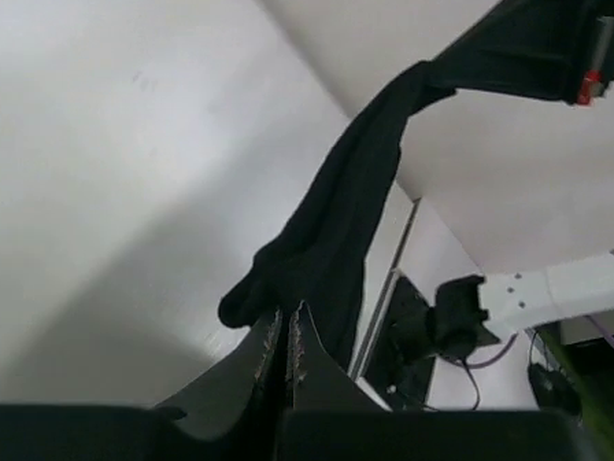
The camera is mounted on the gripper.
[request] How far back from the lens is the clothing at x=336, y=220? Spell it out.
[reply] seven inches
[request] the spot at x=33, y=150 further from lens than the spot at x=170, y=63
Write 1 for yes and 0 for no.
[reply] 0
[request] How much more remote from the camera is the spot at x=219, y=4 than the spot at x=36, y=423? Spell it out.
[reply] twenty-seven inches
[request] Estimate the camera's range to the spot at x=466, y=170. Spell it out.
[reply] thirty-four inches
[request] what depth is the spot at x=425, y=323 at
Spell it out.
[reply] twenty-seven inches
